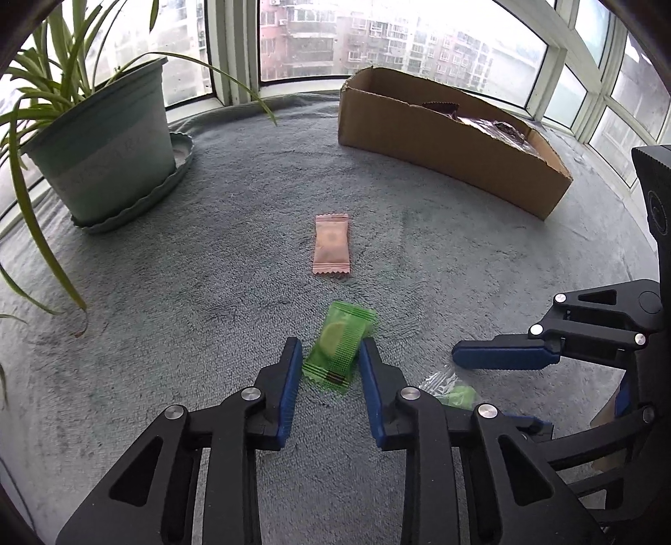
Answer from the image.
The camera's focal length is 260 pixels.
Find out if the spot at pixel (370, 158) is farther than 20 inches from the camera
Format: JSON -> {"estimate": false}
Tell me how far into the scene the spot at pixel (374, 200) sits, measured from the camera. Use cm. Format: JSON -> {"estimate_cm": 19.2}
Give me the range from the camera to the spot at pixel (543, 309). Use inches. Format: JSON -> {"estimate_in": 5.9}
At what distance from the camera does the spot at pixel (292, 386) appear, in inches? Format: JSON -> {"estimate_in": 3.5}
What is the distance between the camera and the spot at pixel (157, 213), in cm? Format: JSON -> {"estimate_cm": 17.3}
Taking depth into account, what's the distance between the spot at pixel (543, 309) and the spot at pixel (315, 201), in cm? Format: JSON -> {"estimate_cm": 19.7}
